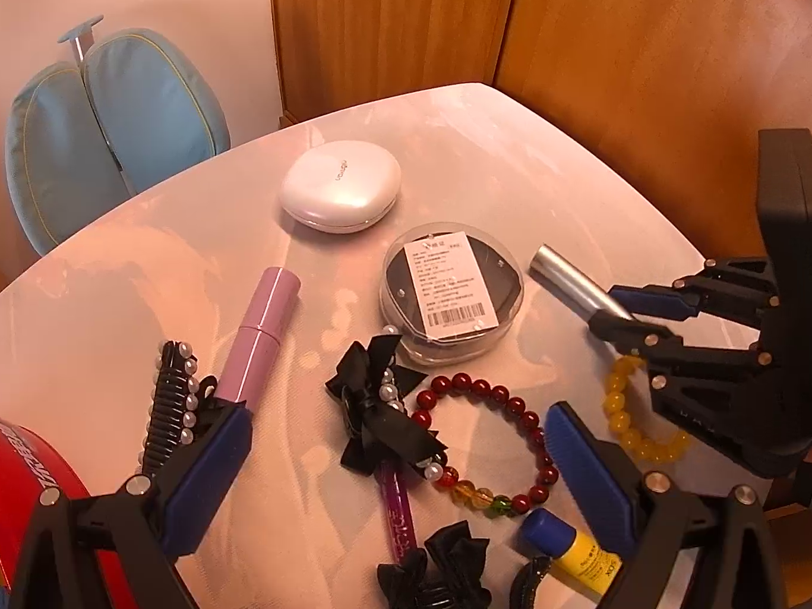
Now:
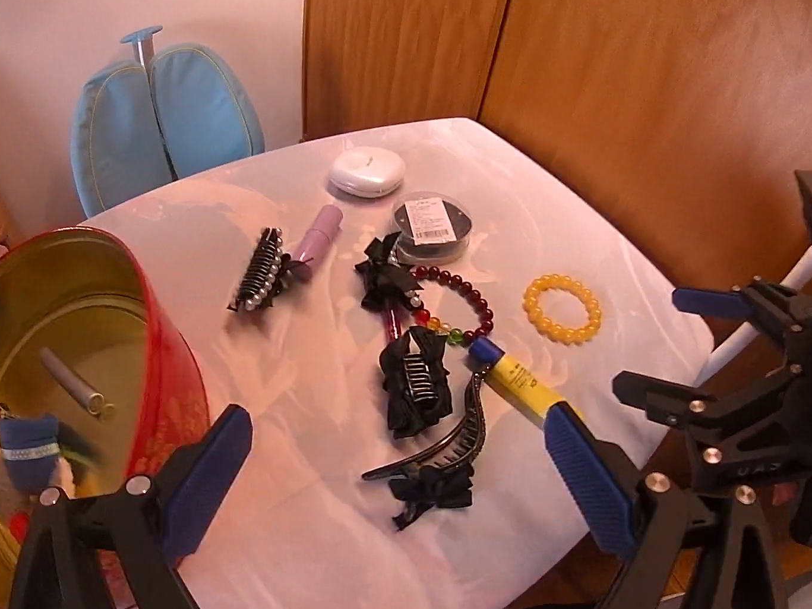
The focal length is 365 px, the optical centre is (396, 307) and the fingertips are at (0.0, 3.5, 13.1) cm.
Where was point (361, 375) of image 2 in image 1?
[353, 585]
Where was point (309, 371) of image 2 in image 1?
[273, 579]
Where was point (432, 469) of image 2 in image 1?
out of view
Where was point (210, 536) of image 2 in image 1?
out of view
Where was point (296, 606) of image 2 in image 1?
out of view
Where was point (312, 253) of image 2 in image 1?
[245, 388]
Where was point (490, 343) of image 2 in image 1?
[553, 520]
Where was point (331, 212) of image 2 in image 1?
[278, 288]
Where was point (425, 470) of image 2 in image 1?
out of view
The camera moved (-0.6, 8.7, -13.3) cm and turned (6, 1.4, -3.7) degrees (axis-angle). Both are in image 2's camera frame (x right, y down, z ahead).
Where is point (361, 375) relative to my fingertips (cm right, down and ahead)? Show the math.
In image 1: (353, 585)
Lens distortion: too large to triangulate
Depth by eye ≈ 24.3 cm
Right of the camera = (x - centre x) × depth / focal length = (361 - 396) × 24.3 / 365 = -2.3 cm
Down from the camera = (y - centre y) × depth / focal length = (375 - 307) × 24.3 / 365 = 4.5 cm
From the fingertips = (right, down, depth) - fingertips = (-2.3, 4.5, 24.3) - (0.0, 3.5, 13.1) = (-2.3, 1.0, 11.2) cm
Between the fingers? no
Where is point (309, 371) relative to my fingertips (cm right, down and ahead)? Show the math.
In image 1: (273, 579)
Lens distortion: too large to triangulate
Depth by eye ≈ 24.0 cm
Right of the camera ≈ -6.0 cm
Down from the camera ≈ 4.3 cm
From the fingertips = (right, down, depth) - fingertips = (-6.0, 4.3, 24.0) - (0.0, 3.5, 13.1) = (-6.0, 0.8, 10.9) cm
Between the fingers? no
